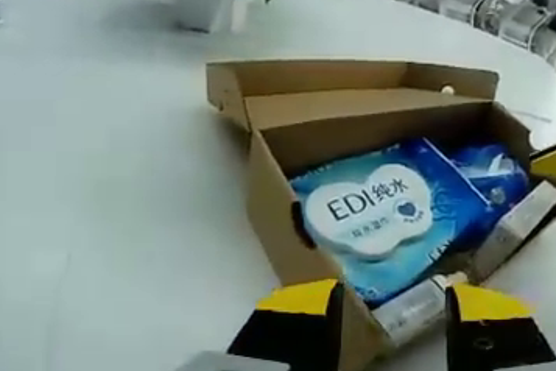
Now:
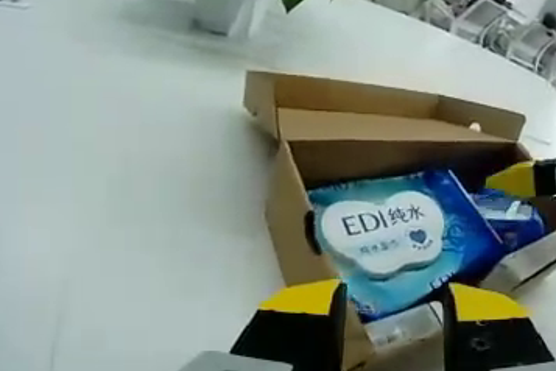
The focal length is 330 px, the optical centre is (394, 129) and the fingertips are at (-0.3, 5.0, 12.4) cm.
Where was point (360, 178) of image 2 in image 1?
[338, 158]
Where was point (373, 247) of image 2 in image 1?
[364, 228]
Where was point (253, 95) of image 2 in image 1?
[216, 88]
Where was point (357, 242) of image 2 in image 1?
[347, 226]
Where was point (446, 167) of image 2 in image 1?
[421, 135]
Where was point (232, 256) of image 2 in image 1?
[214, 248]
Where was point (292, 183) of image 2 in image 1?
[271, 173]
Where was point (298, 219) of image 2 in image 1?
[283, 210]
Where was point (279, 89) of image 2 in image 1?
[243, 77]
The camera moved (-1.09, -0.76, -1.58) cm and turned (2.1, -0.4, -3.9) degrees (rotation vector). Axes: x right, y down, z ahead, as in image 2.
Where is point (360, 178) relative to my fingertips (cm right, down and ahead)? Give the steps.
Same point in image 1: (338, 158)
Lens distortion: too large to triangulate
Depth ≈ 28.6 cm
Right of the camera = (x - centre x) * depth / focal length = (360 - 394) * 28.6 / 330 = -2.9 cm
Down from the camera = (y - centre y) * depth / focal length = (178 - 129) * 28.6 / 330 = 4.2 cm
From the fingertips = (right, down, depth) - fingertips = (-2.9, 4.2, 28.6) - (-0.3, 5.0, 12.4) = (-2.6, -0.8, 16.2) cm
Between the fingers? no
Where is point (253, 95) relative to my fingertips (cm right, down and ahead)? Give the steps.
Same point in image 1: (216, 88)
Lens distortion: too large to triangulate
Depth ≈ 30.3 cm
Right of the camera ≈ -13.9 cm
Down from the camera ≈ -3.4 cm
From the fingertips = (right, down, depth) - fingertips = (-13.9, -3.4, 30.3) - (-0.3, 5.0, 12.4) = (-13.6, -8.4, 17.9) cm
Between the fingers? no
